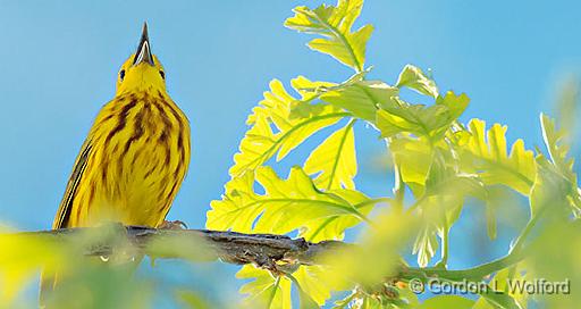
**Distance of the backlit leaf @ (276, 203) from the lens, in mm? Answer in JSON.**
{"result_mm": 480}

